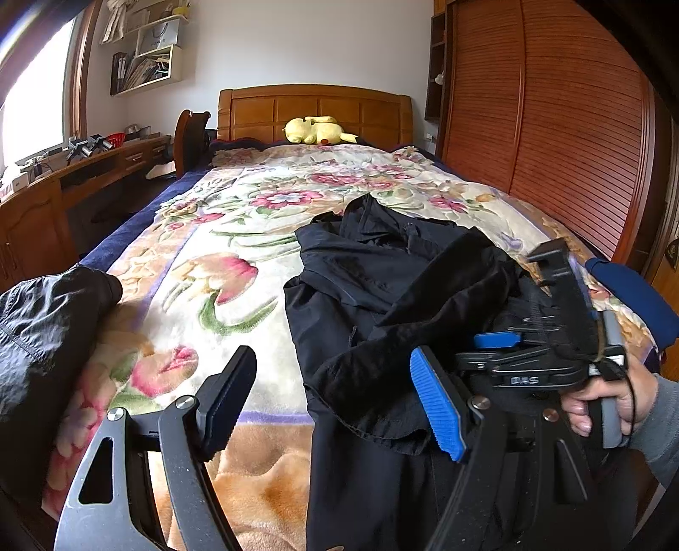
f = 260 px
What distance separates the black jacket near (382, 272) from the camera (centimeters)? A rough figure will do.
37

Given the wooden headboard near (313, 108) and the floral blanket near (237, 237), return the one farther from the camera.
wooden headboard

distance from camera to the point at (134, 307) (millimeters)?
299

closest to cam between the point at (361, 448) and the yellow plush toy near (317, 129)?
point at (361, 448)

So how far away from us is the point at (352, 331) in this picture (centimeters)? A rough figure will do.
26

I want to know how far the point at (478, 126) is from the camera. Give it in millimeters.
1084

